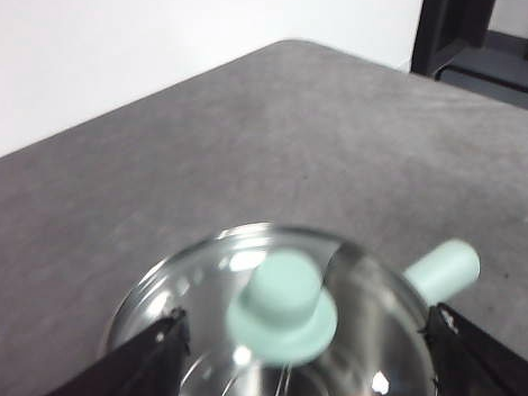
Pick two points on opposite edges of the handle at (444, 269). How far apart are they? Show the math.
True size ≈ 3.1 cm
Edges: (431, 251), (459, 290)
Size in pixels = sqrt((459 - 431)^2 + (290 - 251)^2) = 48 px
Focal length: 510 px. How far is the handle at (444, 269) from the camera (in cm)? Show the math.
Distance = focal length * true size / size in pixels = 510 * 3.1 / 48 = 32.9 cm
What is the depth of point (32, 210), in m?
0.519
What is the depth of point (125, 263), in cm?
47.0
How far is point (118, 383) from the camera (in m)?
0.088
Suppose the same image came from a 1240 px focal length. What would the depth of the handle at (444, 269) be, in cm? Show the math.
Distance = focal length * true size / size in pixels = 1240 * 3.1 / 48 = 80.1 cm
